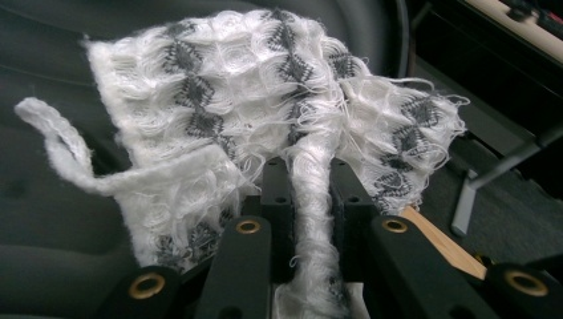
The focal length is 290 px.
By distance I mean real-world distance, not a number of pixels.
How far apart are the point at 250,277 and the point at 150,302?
0.019 m

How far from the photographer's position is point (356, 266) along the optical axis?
0.264ft

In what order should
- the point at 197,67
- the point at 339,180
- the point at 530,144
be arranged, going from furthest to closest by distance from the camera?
the point at 530,144, the point at 197,67, the point at 339,180

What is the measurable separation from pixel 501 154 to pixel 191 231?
170.3 cm

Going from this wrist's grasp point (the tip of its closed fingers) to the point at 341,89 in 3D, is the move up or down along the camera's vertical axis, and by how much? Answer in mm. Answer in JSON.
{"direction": "up", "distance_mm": 41}

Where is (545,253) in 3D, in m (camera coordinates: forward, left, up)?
(1.420, -1.312, -0.460)

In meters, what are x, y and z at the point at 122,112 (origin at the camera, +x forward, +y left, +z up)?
(0.102, 0.056, 0.017)

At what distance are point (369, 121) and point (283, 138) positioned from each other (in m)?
0.044

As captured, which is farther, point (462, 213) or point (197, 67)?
point (462, 213)

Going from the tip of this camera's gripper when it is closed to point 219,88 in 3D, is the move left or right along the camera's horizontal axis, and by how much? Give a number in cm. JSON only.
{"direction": "left", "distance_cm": 3.3}

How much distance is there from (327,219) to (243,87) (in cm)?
6.4

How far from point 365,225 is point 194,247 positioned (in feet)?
0.192

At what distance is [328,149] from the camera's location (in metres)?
0.104

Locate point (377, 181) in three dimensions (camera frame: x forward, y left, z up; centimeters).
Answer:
(13.1, -4.4, -1.0)

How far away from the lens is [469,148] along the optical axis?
172.8cm

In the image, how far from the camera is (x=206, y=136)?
0.115 metres

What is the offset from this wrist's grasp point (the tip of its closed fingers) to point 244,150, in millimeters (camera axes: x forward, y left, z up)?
(6, 24, 12)

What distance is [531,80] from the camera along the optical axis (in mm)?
1231

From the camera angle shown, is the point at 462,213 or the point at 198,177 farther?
the point at 462,213

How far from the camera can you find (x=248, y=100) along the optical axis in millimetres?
119

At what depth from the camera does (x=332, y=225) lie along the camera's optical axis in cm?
8.6

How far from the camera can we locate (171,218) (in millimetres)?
97

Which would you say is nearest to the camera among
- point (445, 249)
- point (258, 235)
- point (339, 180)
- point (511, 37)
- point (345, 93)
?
point (258, 235)

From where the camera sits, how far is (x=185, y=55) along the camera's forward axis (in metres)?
0.111

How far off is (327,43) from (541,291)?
11.8 centimetres

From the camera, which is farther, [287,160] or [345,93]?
[345,93]

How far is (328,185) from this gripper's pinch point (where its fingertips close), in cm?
2.0
